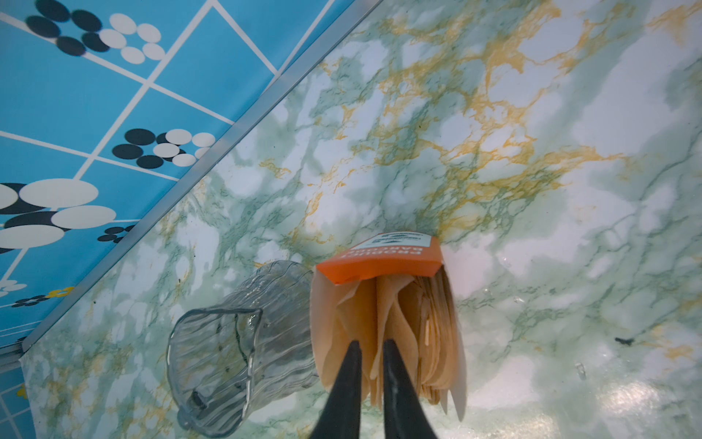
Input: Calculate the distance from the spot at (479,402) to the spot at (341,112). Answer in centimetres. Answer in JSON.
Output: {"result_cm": 25.5}
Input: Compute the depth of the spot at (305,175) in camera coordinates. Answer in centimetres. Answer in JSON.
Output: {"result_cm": 24.4}
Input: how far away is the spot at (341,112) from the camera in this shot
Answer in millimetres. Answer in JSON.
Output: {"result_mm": 231}
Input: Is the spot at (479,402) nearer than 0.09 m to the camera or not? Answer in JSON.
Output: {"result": false}
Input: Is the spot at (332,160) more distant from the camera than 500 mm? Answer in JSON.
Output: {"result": false}
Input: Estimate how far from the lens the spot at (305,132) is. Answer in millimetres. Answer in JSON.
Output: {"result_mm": 244}
